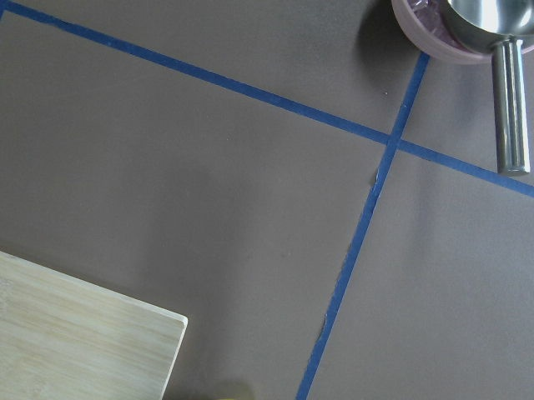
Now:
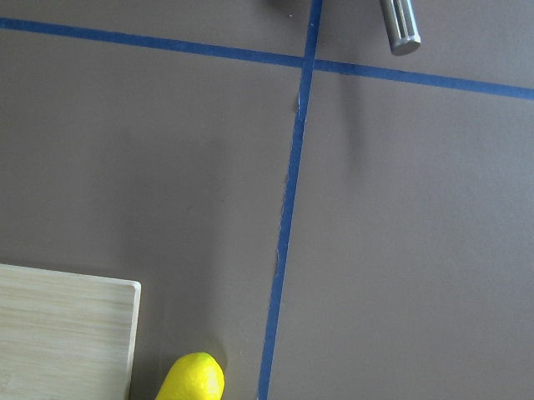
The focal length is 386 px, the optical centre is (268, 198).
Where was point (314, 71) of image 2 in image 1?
[398, 150]
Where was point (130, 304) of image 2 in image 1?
[176, 339]
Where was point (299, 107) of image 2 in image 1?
[376, 182]
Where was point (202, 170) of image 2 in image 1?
[270, 222]
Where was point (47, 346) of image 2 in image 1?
[87, 362]
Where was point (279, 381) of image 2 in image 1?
out of view
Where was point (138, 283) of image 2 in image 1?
[186, 319]
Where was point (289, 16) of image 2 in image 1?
[385, 93]
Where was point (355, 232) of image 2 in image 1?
[404, 313]
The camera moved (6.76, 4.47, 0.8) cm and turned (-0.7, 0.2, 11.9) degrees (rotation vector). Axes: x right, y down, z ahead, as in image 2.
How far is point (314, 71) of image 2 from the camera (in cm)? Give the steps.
Match in image 1: (398, 150)
Lens distortion: small
Without the rotation = (398, 150) rotated by (0.7, -0.2, -11.9) degrees = (384, 120)
Disparity in x = 384 − 314 = 70 px
Pixels from centre = 384 − 268 = 116 px
Depth = (focal length × move right − pixels from centre × move ahead) / disparity = (386 × 6.76 − 116 × 0.8) / 70 = (2609.36 − 92.8) / 70 = 2516.56 / 70 = 36.0 cm
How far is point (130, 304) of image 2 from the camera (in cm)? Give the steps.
Match in image 1: (176, 339)
Lens distortion: small
Without the rotation = (176, 339) rotated by (0.7, -0.2, -11.9) degrees = (205, 350)
Disparity in x = 205 − 130 = 75 px
Pixels from centre = 205 − 268 = -63 px
Depth = (focal length × move right − pixels from centre × move ahead) / disparity = (386 × 6.76 − (-63) × 0.8) / 75 = (2609.36 − (-50.4)) / 75 = 2659.76 / 75 = 35.5 cm
